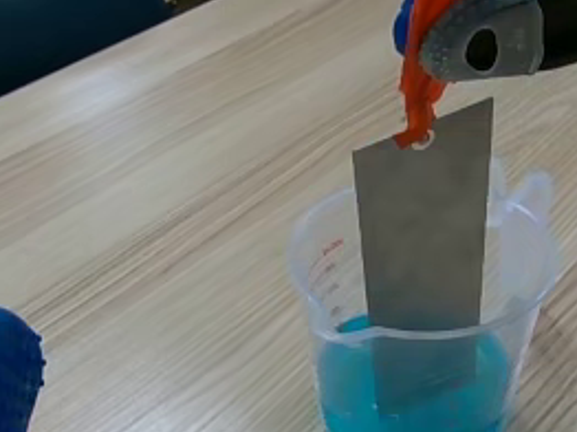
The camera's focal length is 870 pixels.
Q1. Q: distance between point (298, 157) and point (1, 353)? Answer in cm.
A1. Approximately 43.6 cm

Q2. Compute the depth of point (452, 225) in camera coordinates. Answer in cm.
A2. Approximately 27.2 cm

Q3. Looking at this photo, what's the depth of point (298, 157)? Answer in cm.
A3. Approximately 53.1 cm

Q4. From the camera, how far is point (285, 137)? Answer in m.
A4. Approximately 0.553 m

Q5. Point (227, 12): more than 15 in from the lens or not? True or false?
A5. True

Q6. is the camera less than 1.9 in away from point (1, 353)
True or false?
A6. False

